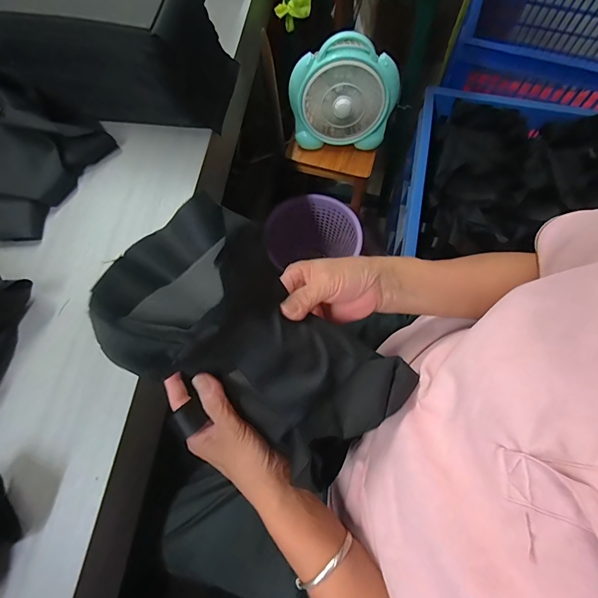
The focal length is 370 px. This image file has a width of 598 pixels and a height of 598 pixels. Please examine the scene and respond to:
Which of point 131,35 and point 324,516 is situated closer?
point 324,516

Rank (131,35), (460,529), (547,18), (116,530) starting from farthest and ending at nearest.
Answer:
(547,18) → (116,530) → (131,35) → (460,529)

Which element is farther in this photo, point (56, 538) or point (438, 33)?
point (438, 33)

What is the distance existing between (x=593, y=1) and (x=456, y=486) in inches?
71.88

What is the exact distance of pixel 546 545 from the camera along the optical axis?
0.193 metres

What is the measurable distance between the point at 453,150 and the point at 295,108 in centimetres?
38.0

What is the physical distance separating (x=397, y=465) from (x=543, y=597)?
4.83 inches

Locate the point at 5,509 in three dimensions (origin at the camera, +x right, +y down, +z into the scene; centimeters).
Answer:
(-29.5, 21.2, 36.9)

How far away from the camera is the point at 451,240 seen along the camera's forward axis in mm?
779

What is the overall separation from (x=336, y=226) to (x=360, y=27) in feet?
4.072

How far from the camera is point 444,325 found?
0.406 metres

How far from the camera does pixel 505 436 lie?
232mm

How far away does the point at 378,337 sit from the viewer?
499 mm

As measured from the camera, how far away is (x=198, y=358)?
328 millimetres

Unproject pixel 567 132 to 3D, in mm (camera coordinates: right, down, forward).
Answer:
(615, -382, 840)

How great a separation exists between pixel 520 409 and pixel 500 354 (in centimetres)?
4.4

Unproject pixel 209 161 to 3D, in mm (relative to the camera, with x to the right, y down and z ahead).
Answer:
(-162, -248, 663)

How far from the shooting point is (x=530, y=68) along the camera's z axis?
0.992 metres

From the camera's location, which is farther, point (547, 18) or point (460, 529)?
point (547, 18)

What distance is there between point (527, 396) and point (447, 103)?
2.981 feet

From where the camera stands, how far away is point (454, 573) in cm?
21.6

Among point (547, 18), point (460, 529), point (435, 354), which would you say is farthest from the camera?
point (547, 18)

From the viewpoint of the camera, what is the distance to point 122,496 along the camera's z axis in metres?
0.516
